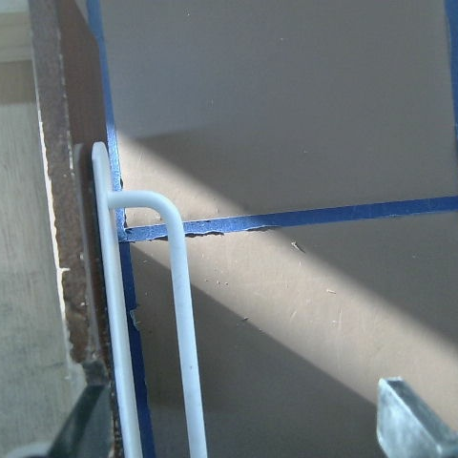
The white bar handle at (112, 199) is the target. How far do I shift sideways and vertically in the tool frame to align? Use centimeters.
Left: 4.9 cm, then up: 6.8 cm
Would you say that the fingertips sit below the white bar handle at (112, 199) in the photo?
Yes
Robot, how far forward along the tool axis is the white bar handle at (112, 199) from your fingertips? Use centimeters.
About 1.8 cm
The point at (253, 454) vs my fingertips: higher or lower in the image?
Lower
